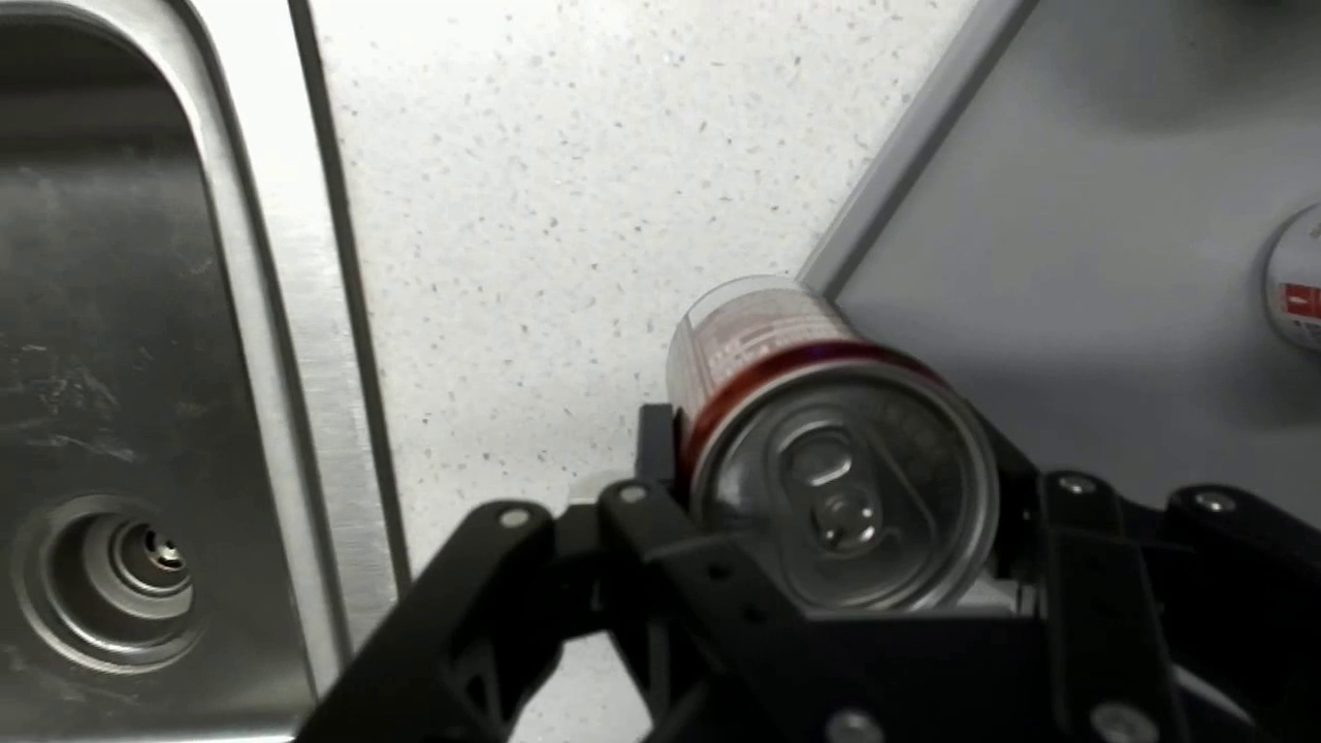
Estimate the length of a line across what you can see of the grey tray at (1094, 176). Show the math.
Real size: about 17.5 cm
Opposite edges: (809, 261), (1262, 261)
Apparent size = 1262 - 809 = 453 px
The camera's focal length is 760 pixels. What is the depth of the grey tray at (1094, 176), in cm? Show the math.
Depth = focal length * real size / apparent size = 760 * 17.5 / 453 = 29.4 cm
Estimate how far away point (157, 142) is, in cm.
37.2
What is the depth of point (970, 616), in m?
0.098
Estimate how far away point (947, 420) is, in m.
0.145
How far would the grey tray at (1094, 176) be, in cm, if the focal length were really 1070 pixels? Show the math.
Depth = focal length * real size / apparent size = 1070 * 17.5 / 453 = 41.3 cm
